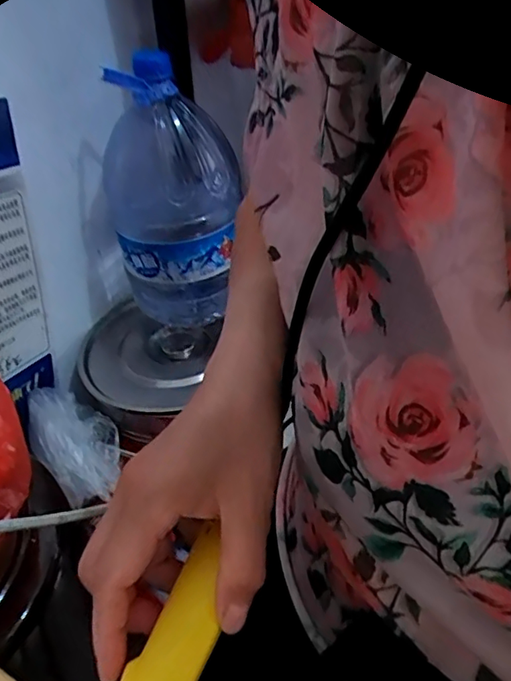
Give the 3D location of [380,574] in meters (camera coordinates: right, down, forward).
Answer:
(0.068, 0.128, 0.290)

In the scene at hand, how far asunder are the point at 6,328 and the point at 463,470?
742mm

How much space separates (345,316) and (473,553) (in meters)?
0.112

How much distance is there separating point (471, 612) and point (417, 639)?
56 millimetres

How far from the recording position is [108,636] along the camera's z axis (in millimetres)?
246

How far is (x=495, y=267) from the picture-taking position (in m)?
0.169

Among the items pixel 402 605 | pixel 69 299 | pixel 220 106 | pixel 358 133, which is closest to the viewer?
pixel 358 133

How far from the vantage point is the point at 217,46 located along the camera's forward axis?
42.28 inches

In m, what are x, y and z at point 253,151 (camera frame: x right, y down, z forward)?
(-0.001, -0.105, 0.295)

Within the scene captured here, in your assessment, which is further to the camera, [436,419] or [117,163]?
[117,163]

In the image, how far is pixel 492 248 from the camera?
0.168 meters

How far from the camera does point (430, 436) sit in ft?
0.729

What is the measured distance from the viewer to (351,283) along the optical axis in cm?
22.2

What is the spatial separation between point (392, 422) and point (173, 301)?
0.801m

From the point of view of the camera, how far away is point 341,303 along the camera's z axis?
0.227 metres

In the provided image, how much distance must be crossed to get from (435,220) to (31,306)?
764mm

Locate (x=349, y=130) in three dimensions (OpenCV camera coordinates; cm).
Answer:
(3.8, -8.5, 21.4)

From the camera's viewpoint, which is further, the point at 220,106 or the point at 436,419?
the point at 220,106

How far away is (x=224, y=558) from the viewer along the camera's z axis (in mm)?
258

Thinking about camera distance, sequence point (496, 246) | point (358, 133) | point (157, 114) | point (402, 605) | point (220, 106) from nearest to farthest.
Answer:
point (496, 246) → point (358, 133) → point (402, 605) → point (157, 114) → point (220, 106)

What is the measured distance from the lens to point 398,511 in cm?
23.1

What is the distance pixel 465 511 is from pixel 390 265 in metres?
0.107

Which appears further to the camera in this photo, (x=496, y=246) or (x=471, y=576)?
(x=471, y=576)
